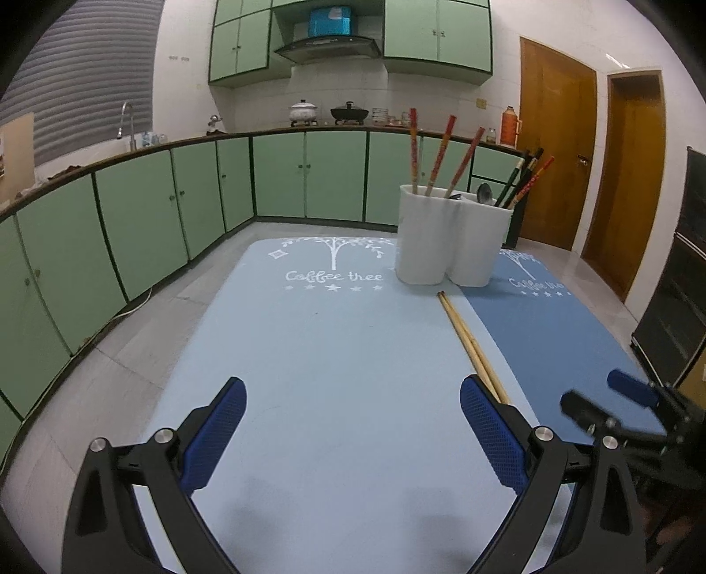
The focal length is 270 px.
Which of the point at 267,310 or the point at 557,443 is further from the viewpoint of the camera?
the point at 267,310

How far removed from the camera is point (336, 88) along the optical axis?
6.041ft

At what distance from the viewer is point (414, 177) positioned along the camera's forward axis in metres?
0.277

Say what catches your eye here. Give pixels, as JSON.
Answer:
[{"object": "range hood", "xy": [329, 47]}, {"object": "sink tap", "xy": [133, 141]}]

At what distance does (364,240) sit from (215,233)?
1.542 meters

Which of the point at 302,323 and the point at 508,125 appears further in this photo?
the point at 508,125

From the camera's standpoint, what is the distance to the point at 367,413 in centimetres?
19.6

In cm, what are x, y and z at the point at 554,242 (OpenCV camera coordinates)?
(204.3, -58.3, 213.5)

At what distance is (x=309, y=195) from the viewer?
1951 mm

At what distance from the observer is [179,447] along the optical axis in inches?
2.36

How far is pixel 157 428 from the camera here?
160 mm

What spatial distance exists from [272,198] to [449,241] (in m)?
2.013

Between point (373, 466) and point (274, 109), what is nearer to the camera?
point (373, 466)

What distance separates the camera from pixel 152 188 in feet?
3.308

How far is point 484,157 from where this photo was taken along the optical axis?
149.9cm

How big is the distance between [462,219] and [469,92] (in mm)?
2273

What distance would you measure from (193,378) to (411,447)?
0.194 meters

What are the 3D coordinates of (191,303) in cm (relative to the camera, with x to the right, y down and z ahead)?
(-79.1, 1.9, 115.5)
